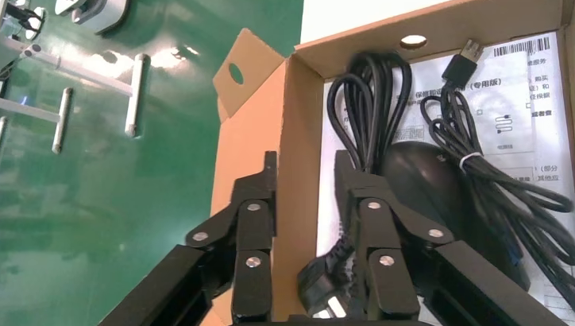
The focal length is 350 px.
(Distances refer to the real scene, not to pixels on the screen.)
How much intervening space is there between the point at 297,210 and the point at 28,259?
2.805 metres

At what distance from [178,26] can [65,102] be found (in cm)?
117.4

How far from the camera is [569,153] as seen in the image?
19.4 centimetres

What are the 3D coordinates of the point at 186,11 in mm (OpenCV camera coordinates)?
(-592, -883, 1993)

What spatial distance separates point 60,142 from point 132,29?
3.230ft

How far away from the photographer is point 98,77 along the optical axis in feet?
5.874

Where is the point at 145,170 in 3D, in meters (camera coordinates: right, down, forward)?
(-0.777, 0.042, 1.881)

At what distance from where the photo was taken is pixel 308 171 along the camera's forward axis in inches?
11.61

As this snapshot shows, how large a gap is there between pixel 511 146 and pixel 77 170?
8.391 feet

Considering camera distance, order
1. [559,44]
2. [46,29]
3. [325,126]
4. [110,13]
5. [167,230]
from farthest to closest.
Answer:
[46,29]
[110,13]
[167,230]
[325,126]
[559,44]

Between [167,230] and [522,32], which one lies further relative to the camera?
[167,230]

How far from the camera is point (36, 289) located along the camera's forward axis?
2213mm

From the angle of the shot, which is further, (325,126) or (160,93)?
(160,93)

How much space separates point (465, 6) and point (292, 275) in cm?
22.0

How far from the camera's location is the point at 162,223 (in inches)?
67.84

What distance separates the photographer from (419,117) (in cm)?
25.4

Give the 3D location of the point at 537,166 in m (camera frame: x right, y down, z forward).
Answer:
(0.147, 0.002, 0.203)

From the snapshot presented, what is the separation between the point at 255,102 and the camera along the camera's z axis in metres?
0.350

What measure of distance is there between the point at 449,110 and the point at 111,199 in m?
2.111

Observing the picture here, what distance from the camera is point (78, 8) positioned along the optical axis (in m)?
2.212

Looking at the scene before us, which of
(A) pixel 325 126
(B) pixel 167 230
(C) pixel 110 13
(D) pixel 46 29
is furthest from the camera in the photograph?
(D) pixel 46 29

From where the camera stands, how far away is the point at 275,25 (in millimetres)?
1609

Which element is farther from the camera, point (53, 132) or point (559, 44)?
point (53, 132)
